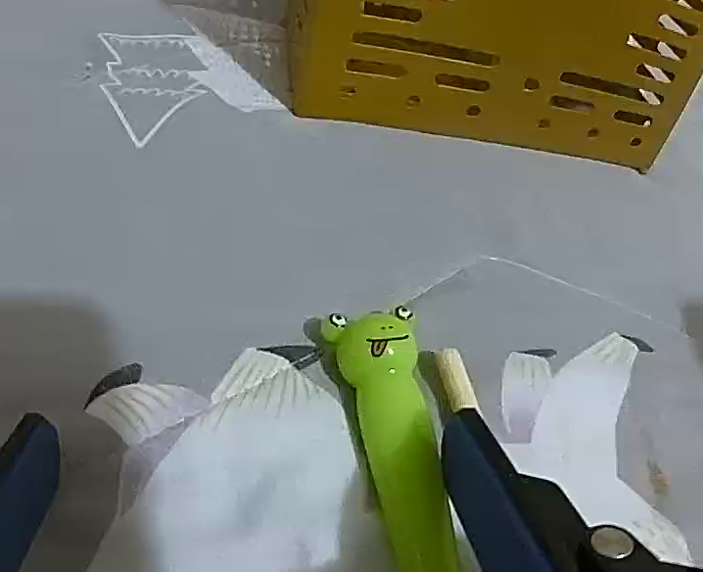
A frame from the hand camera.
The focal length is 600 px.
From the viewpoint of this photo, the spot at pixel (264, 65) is 0.21m away.
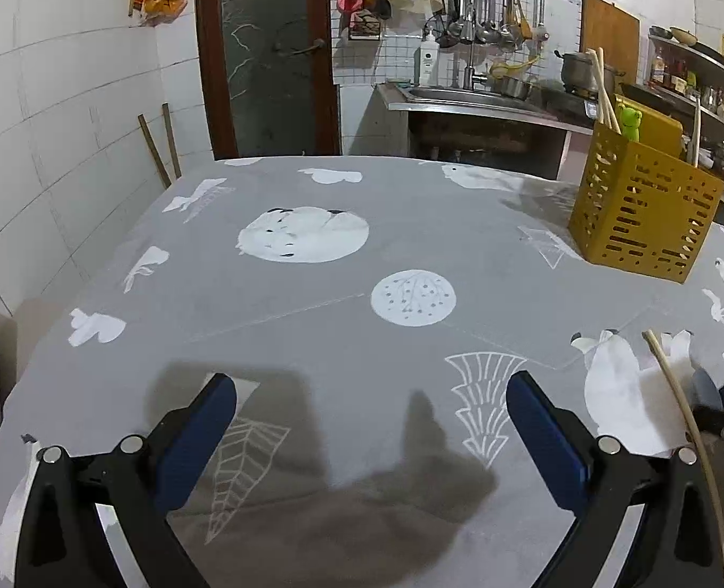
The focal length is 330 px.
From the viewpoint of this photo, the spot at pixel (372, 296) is 0.23m away.
